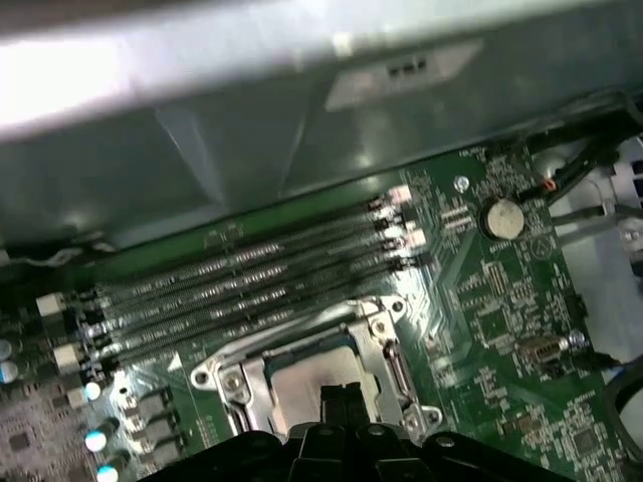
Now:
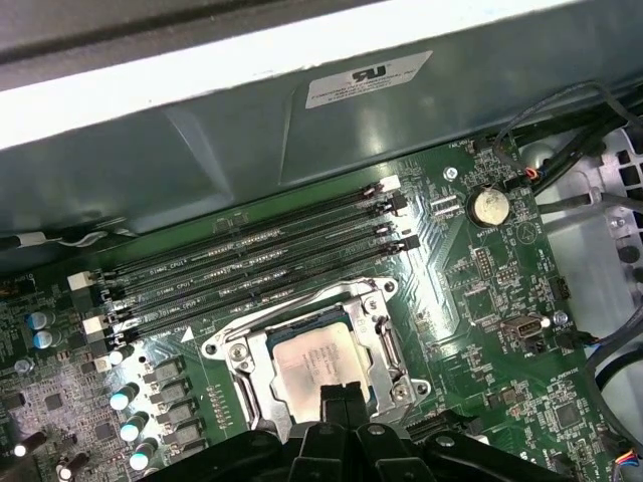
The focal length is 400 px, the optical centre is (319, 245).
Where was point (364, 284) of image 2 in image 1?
[370, 304]
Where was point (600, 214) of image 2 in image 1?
[612, 226]
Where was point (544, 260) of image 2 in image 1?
[559, 276]
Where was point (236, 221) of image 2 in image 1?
[230, 235]
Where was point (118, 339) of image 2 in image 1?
[95, 370]
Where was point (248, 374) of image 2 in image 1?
[243, 405]
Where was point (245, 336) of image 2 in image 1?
[240, 363]
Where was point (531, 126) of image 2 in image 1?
[543, 133]
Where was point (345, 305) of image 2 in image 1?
[350, 327]
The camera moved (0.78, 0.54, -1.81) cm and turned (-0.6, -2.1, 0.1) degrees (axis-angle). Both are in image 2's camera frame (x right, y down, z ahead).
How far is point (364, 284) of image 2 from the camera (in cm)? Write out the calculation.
In image 1: (370, 304)
Lens distortion: small
With the camera's turn undone = (370, 304) rotated by (0.6, 2.1, -0.1) degrees = (385, 300)
Disparity in x = 385 - 364 = 21 px
Pixels from centre = 385 - 319 = 66 px
Depth = (focal length · move right - pixels from centre · move ahead) / disparity = (400 · 0.78 - 66 · (-1.81)) / 21 = (312 - (-119.46)) / 21 = 431.46 / 21 = 20.5 cm
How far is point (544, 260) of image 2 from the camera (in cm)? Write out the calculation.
In image 1: (559, 276)
Lens distortion: small
With the camera's turn undone = (559, 276) rotated by (0.6, 2.1, -0.1) degrees = (579, 272)
Disparity in x = 579 - 544 = 35 px
Pixels from centre = 579 - 319 = 260 px
Depth = (focal length · move right - pixels from centre · move ahead) / disparity = (400 · 0.78 - 260 · (-1.81)) / 35 = (312 - (-470.6)) / 35 = 782.6 / 35 = 22.4 cm
